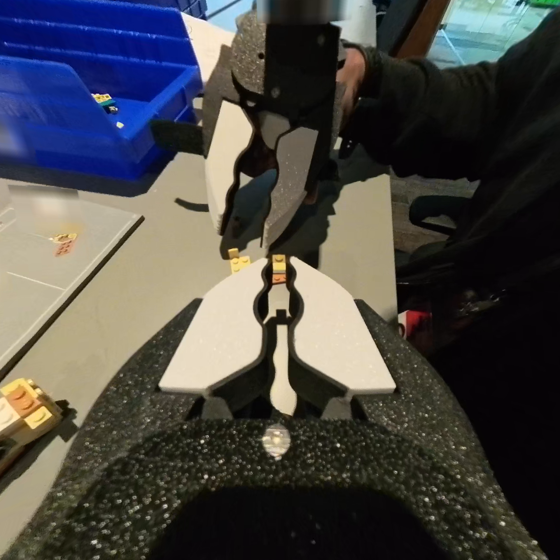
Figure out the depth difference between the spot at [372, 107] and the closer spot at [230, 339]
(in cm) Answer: Approximately 15.7 centimeters
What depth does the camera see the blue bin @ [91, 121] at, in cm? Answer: Approximately 20.9 centimeters
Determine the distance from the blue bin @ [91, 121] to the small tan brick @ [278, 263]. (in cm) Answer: Approximately 22.3 centimeters
